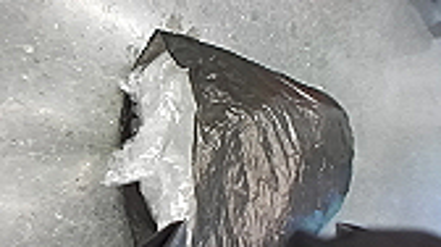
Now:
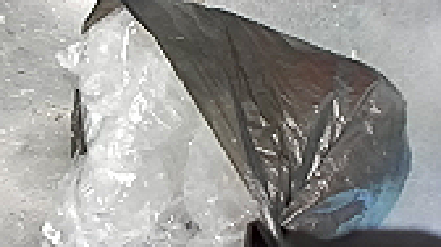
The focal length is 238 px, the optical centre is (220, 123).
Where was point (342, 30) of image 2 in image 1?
[312, 69]
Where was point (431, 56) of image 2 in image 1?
[386, 94]
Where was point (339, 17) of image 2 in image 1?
[310, 58]
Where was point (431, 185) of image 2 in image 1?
[381, 204]
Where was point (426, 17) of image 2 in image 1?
[383, 61]
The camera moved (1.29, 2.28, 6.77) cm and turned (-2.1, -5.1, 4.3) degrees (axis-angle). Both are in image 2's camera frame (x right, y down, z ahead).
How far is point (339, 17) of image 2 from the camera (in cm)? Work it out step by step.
Same point in image 1: (310, 58)
Lens distortion: small
With the camera's turn undone = (310, 58) rotated by (2.1, 5.1, -4.3) degrees = (331, 38)
Shift in y = 38 - 17 = 21 px
Pixels from centre = 38 - 123 = -85 px
Depth = (focal length × move down - pixels from centre × move ahead) / shift = (238 × 2.28 - (-85) × 6.77) / 21 = (542.64 - (-575.45)) / 21 = 1118.09 / 21 = 53.2 cm
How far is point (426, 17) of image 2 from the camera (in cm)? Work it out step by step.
Same point in image 1: (383, 61)
Lens distortion: small
With the camera's turn undone = (383, 61) rotated by (2.1, 5.1, -4.3) degrees = (412, 33)
Shift in y = 33 - 17 = 16 px
Pixels from centre = 33 - 123 = -90 px
Depth = (focal length × move down - pixels from centre × move ahead) / shift = (238 × 2.28 - (-90) × 6.77) / 16 = (542.64 - (-609.3)) / 16 = 1151.94 / 16 = 72.0 cm
